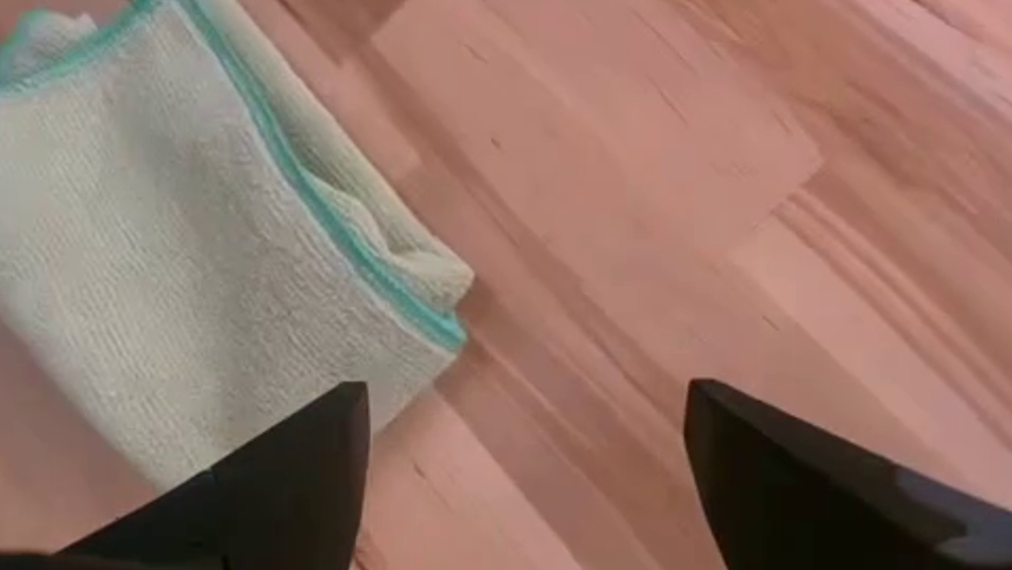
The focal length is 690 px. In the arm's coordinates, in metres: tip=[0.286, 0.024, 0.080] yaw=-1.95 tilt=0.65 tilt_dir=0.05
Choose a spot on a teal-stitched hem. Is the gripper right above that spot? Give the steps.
Teal-stitched hem: at (426, 314)
Where the gripper would land: (610, 430)
Error right in the picture ~ -0.050 m
Error up in the picture ~ 0.034 m
Picture right, in the arm's axes = (cos(yaw), sin(yaw)) = (cos(-1.95), sin(-1.95)) = (-0.370, -0.929)
Picture up, in the arm's axes = (-sin(yaw), cos(yaw)) = (0.929, -0.370)
Move = error right * picture right + error up * picture up = -0.050 * (-0.370, -0.929) + 0.034 * (0.929, -0.370) = (0.050, 0.034) m
Goal = tip + move = (0.286, 0.024) + (0.050, 0.034) = (0.336, 0.058) m
Length of the move = sqrt(0.050**2 + 0.034**2) = 0.060 m
Lined up (within 0.02 m)? 0.060 >= 0.02, so no
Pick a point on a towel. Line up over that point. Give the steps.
Towel: at (168, 149)
Where the gripper would land: (610, 430)
Error right in the picture ~ -0.134 m
Error up in the picture ~ 0.091 m
Picture right, in the arm's axes = (cos(yaw), sin(yaw)) = (cos(-1.95), sin(-1.95)) = (-0.370, -0.929)
Picture up, in the arm's axes = (-sin(yaw), cos(yaw)) = (0.929, -0.370)
Move = error right * picture right + error up * picture up = -0.134 * (-0.370, -0.929) + 0.091 * (0.929, -0.370) = (0.134, 0.091) m
Goal = tip + move = (0.286, 0.024) + (0.134, 0.091) = (0.420, 0.115) m
Length of the move = sqrt(0.134**2 + 0.091**2) = 0.162 m
Already lined up (within 0.02 m)? 0.162 >= 0.02, so no
